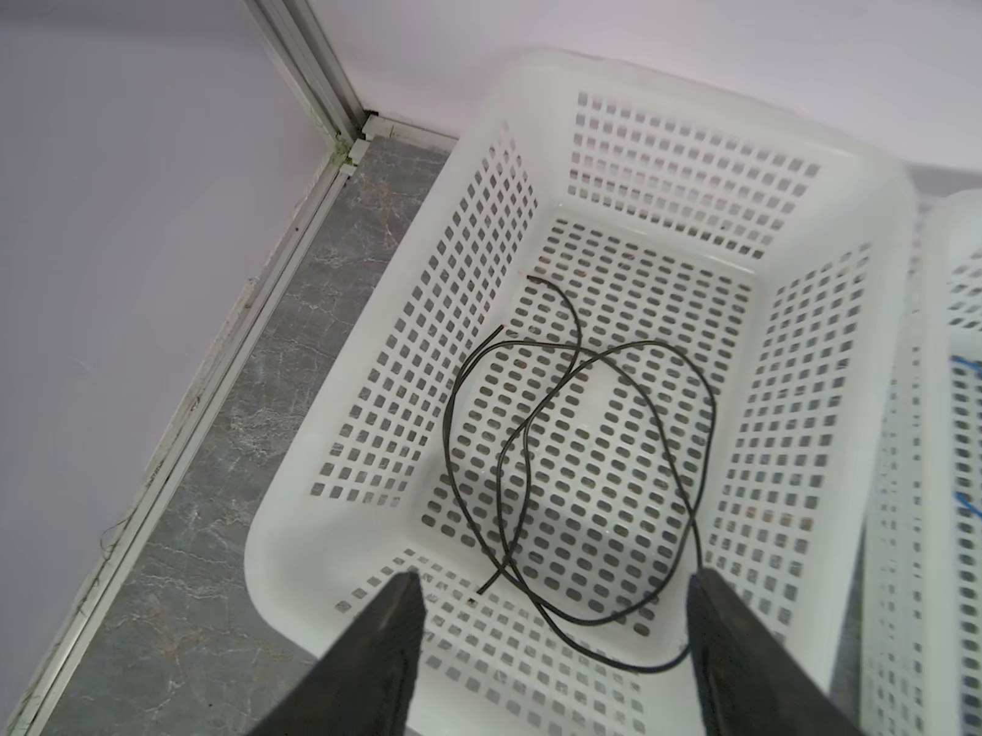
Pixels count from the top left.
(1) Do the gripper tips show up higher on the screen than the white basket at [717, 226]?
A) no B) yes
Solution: A
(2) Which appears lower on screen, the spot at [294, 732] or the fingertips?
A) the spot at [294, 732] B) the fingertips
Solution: A
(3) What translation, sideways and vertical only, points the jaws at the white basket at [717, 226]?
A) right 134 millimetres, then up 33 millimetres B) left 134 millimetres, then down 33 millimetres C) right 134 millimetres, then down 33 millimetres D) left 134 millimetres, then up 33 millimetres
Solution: A
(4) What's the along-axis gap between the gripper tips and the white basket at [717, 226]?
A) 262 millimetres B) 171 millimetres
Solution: A
